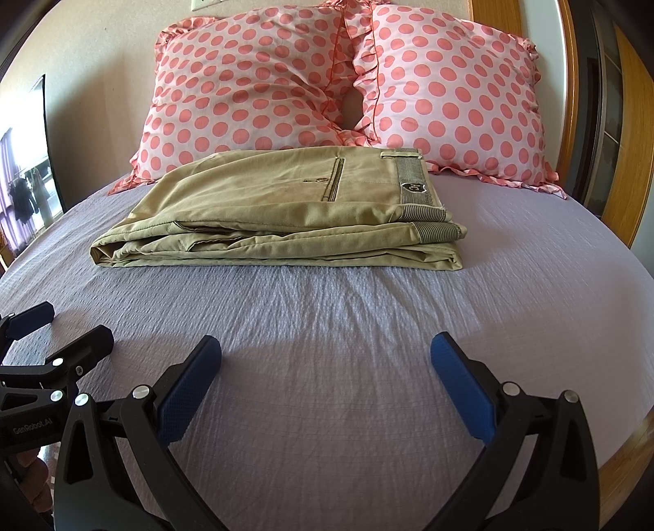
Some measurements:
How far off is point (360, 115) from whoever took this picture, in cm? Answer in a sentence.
Point (360, 115) sits 46.8 cm from the camera.
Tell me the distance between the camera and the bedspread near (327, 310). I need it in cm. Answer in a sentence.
The depth of the bedspread near (327, 310) is 13.6 cm.
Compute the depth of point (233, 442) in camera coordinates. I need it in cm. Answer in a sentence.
From the viewpoint of this photo, point (233, 442) is 7.8 cm away.
